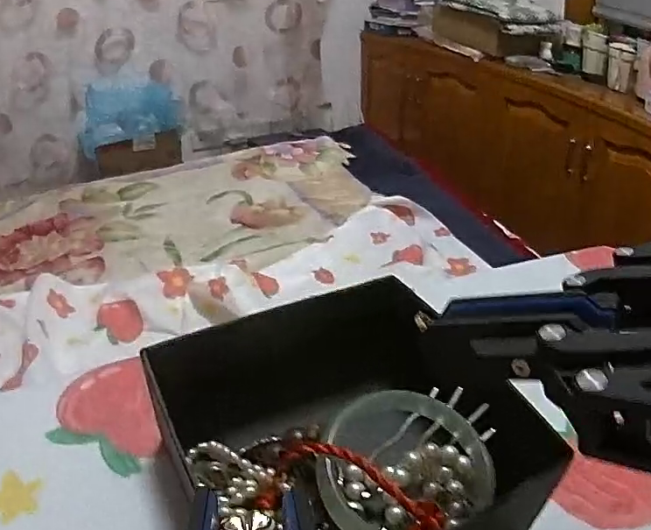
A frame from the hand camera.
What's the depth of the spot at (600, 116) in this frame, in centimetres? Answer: Approximately 129.1cm.
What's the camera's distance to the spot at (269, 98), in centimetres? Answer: Approximately 208.4cm.
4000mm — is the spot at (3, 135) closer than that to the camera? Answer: Yes.
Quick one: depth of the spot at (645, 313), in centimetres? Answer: Approximately 15.2cm.
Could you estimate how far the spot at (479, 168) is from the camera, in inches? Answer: Approximately 70.3in.
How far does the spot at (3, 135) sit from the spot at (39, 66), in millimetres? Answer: Approximately 288mm.
